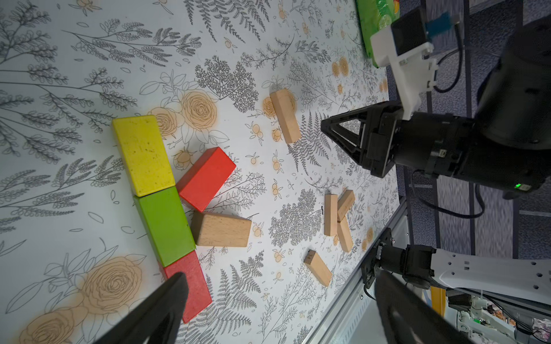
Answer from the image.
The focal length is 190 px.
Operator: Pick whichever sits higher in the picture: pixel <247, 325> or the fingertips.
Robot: The fingertips.
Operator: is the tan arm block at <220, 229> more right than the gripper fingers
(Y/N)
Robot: N
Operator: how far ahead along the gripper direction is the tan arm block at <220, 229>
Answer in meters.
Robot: Roughly 0.092 m.
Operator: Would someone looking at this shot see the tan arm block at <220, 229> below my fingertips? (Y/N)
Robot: N.
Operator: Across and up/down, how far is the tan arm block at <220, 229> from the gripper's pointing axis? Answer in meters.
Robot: Left: 0.060 m / down: 0.055 m.
